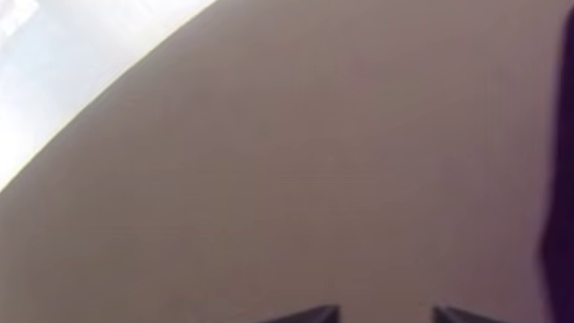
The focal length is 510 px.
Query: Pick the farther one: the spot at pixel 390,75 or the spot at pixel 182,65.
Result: The spot at pixel 182,65, it's more distant.
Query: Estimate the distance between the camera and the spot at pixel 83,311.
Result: It's roughly 12.3 inches from the lens.
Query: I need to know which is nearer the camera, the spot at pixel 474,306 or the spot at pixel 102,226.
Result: I'd say the spot at pixel 474,306.
